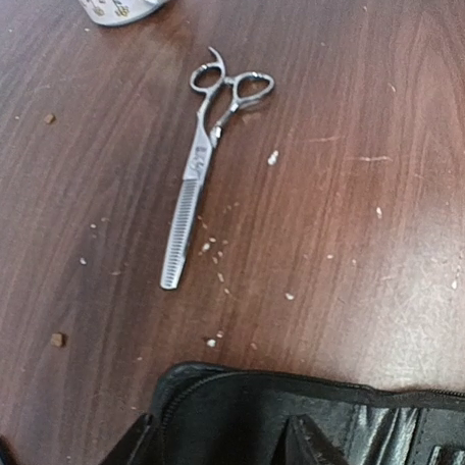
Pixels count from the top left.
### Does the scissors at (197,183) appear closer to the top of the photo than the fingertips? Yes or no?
Yes

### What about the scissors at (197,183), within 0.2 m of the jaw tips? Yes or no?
Yes

